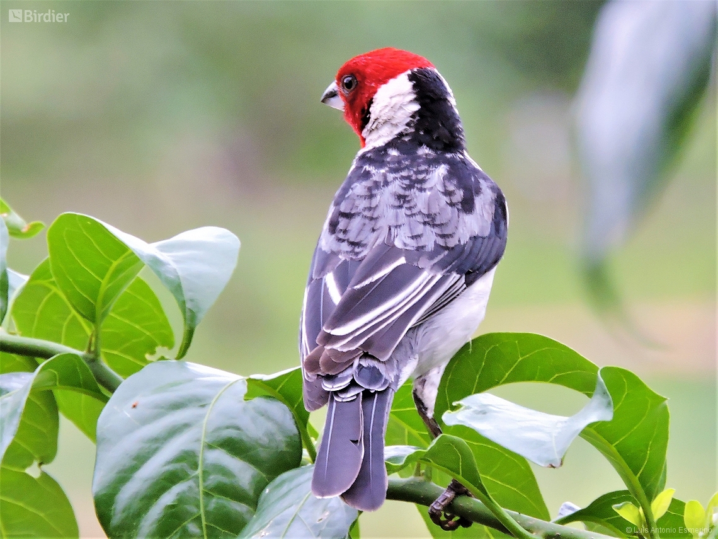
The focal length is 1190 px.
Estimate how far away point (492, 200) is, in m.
0.481
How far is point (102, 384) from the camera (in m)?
0.338
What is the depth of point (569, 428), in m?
0.280
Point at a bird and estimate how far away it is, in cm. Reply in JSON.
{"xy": [393, 266], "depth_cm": 41.8}
